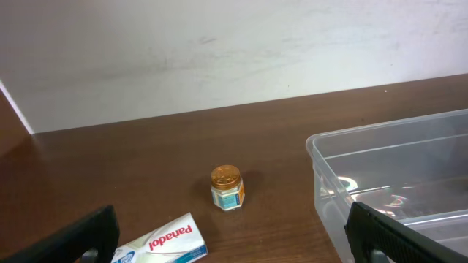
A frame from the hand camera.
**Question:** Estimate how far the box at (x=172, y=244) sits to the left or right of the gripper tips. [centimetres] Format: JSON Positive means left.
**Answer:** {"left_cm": 6.6}

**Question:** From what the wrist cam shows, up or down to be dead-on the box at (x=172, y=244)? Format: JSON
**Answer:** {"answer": "down"}

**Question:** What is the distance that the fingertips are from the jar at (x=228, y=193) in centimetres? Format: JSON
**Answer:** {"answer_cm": 21.7}

